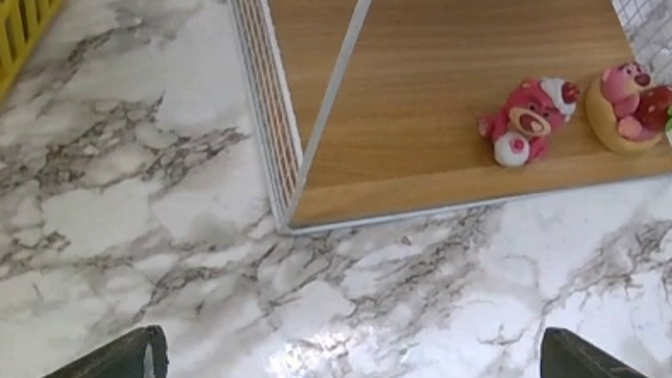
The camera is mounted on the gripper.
Quick question, how long is the toy at pixel (x=539, y=106) in cm? A rough figure will do.
Answer: 6 centimetres
Tell me the width of the toy at pixel (x=539, y=106) in the real world. In cm, please. A rough figure will do.
Answer: 4 centimetres
How far is the toy at pixel (x=539, y=106) located from the bottom board at pixel (x=455, y=29) in cm? A rough figure will do.
Answer: 11 centimetres
